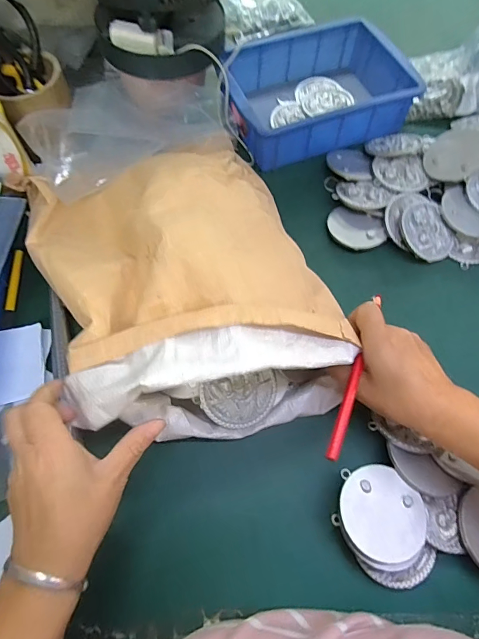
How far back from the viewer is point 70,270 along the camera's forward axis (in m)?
0.355

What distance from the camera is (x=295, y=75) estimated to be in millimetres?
612

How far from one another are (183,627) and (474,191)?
1.818ft

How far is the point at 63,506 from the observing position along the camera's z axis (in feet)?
0.839

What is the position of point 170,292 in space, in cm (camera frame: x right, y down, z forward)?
(-5.7, -2.2, 32.5)

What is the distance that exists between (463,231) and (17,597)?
1.790 feet

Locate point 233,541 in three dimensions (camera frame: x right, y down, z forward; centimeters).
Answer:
(-0.5, 19.8, 35.2)

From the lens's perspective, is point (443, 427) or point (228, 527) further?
point (228, 527)

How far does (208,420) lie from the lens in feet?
1.238

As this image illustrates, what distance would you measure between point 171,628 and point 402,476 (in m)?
0.232

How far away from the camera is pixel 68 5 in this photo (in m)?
0.505

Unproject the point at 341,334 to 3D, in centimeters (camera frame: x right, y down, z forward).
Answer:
(8.5, 1.2, 33.2)

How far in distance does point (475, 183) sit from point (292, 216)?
0.226 m

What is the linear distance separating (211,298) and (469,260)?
345mm

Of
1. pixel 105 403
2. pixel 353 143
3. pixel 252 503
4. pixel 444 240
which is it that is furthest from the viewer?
pixel 353 143

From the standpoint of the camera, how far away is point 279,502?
36.4cm

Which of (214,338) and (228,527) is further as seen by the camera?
(228,527)

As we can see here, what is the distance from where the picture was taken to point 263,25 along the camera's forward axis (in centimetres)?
66.9

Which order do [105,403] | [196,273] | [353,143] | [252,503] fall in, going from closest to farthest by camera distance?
[105,403] < [196,273] < [252,503] < [353,143]

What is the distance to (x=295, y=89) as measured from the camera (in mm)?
602

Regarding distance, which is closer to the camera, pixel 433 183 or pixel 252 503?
pixel 252 503

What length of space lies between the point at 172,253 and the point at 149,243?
3.3 centimetres

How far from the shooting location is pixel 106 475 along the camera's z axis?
0.910 feet
